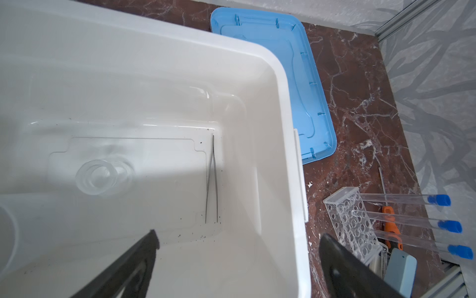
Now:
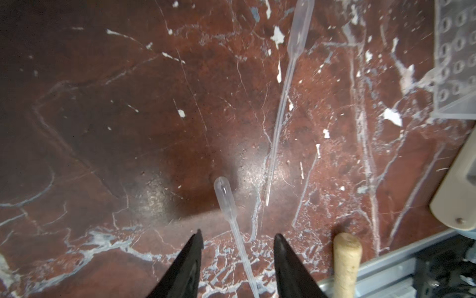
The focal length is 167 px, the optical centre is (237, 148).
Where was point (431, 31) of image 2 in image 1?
[332, 226]
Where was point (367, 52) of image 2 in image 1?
[309, 242]
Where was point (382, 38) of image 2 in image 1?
[314, 235]
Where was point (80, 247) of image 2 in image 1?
out of view
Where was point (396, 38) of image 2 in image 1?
[319, 233]
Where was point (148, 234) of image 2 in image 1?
out of view
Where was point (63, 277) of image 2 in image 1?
out of view
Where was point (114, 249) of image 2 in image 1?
out of view
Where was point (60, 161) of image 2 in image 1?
out of view
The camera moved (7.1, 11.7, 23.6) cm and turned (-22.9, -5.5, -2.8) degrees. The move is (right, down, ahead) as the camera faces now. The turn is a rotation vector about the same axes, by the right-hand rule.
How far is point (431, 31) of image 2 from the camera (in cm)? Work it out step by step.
Same point in image 1: (332, 226)
Lens distortion: small, but non-square pixels can throw off triangulation
Depth by eye ≈ 14.8 cm
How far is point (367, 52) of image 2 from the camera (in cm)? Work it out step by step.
Same point in image 1: (309, 242)
Lens distortion: small, but non-square pixels can throw off triangulation
Depth by eye ≈ 13.7 cm
